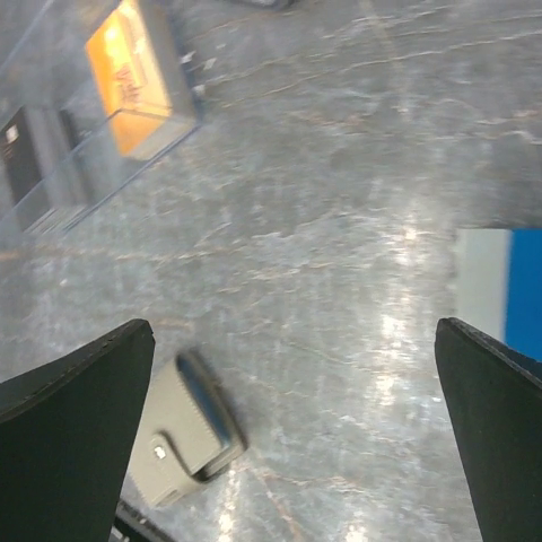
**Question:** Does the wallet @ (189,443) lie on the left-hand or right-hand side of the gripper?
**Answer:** Left

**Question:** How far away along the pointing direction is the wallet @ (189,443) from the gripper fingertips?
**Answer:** 3.7 centimetres

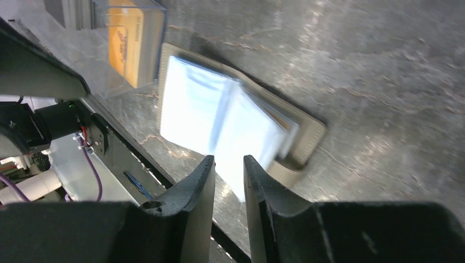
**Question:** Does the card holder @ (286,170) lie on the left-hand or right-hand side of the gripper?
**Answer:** Right

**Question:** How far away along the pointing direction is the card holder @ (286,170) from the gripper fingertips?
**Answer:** 1.7 centimetres

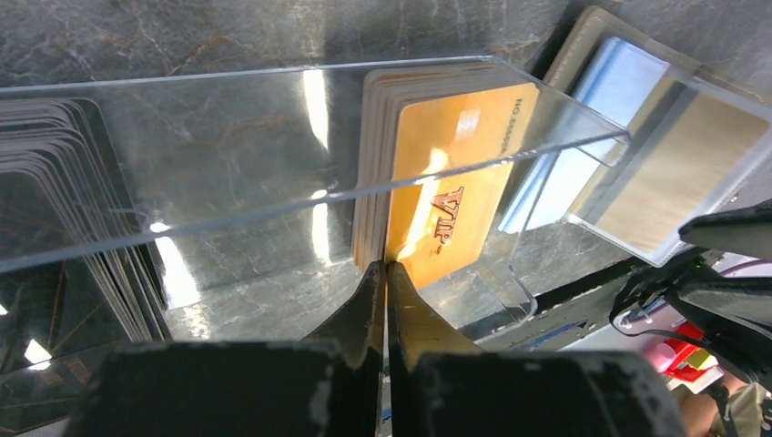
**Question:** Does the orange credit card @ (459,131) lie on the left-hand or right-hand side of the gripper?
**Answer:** Right

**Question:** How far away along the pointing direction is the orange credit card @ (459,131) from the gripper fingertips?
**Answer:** 2.0 centimetres

